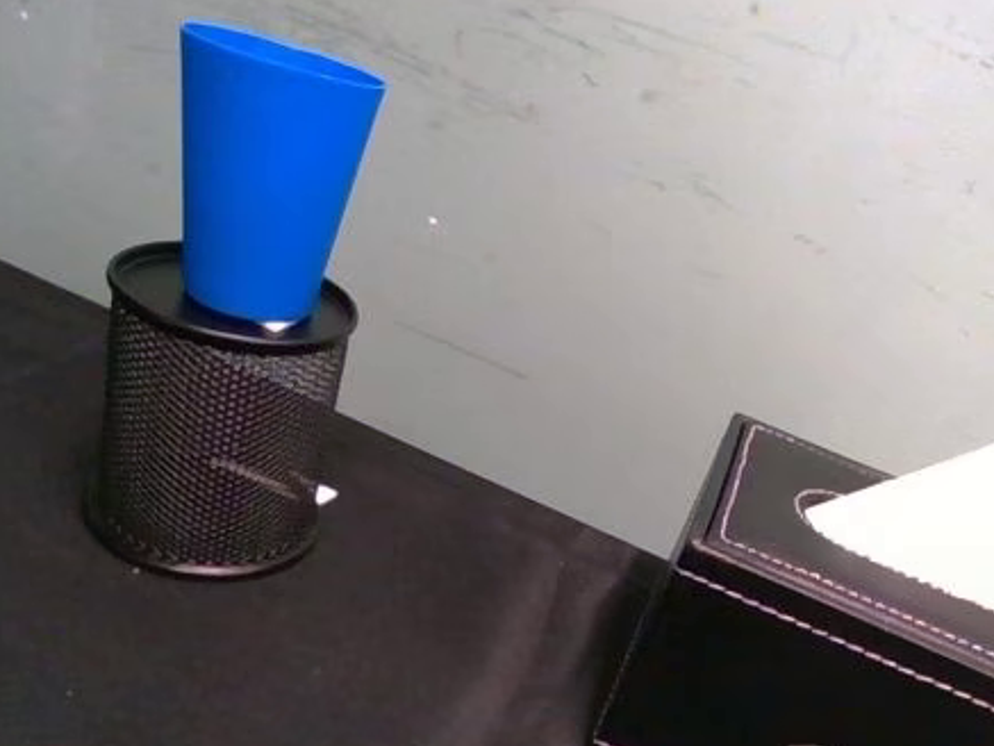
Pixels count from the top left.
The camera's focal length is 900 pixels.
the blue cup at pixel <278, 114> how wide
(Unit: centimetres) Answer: 5.0 cm.
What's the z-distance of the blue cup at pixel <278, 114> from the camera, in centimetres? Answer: 26.0 cm.
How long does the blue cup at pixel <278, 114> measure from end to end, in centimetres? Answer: 9.4 cm.
